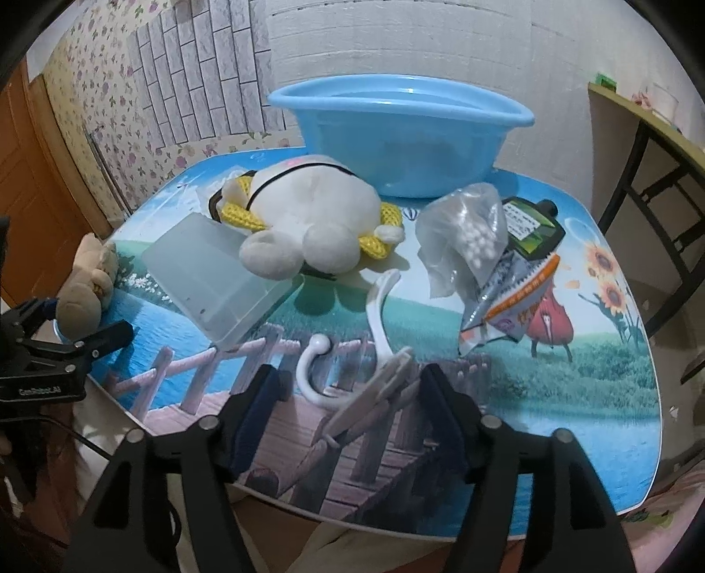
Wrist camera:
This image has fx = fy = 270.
> How far off is the dark green packet seen at [529, 225] from the blue plastic basin seen at [401, 132] in cm? Answer in a sentence.
The distance of the blue plastic basin seen at [401, 132] from the dark green packet seen at [529, 225] is about 11.3 cm.
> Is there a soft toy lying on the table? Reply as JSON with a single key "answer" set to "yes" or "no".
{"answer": "yes"}
> How far is the spot at pixel [168, 127] from me, looking through this camera in cm? Answer in a sentence.
In this image, the depth of the spot at pixel [168, 127] is roughly 72.0 cm.
> What's the distance from my viewpoint to the dark green packet seen at [529, 225] in cm? Answer in a sentence.
The distance between the camera and the dark green packet seen at [529, 225] comes out to 16.2 cm.
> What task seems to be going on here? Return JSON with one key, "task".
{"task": "picking up or handling the white hook-shaped piece on the table with the gripper"}
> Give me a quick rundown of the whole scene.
A wrist or gripper camera looks down at a small table with a colourful printed top, with black gripper fingers at the bottom edge. On the table are a plush toy lying down, a translucent plastic box, a light blue tub, a clear bag of small white items, a couple of packets and a white hook-shaped piece. Behind it are a white brick-textured wall and floral wallpaper, with another black device and a second soft toy at the left.
> From this vantage point, how far off is the blue plastic basin seen at [401, 132] in cm? Answer in a sentence.
The depth of the blue plastic basin seen at [401, 132] is 14.9 cm.
